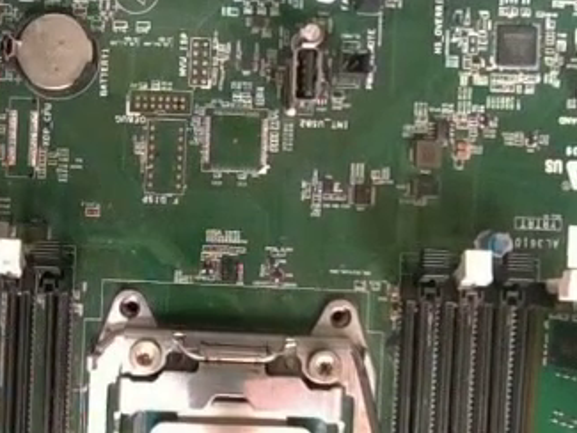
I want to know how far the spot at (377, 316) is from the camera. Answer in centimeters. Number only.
19.2

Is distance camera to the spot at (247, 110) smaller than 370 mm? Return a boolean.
True

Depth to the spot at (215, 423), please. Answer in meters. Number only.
0.177

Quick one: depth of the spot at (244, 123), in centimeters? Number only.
19.1

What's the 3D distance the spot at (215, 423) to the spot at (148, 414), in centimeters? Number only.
1.8

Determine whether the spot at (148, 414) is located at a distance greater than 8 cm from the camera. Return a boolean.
True

